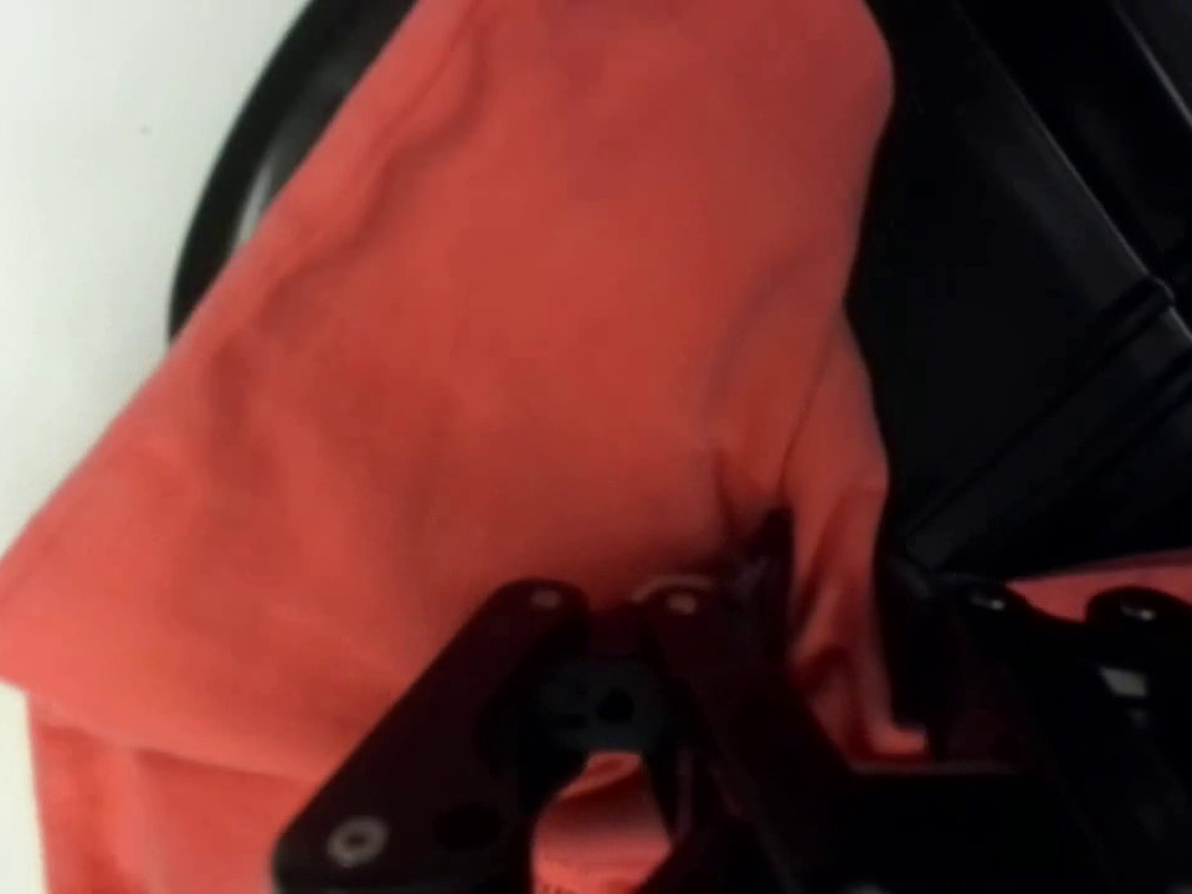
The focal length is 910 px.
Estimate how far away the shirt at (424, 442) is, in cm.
14.2
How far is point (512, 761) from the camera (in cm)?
9.6
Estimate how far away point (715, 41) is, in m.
0.137
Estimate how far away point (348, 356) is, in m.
0.142
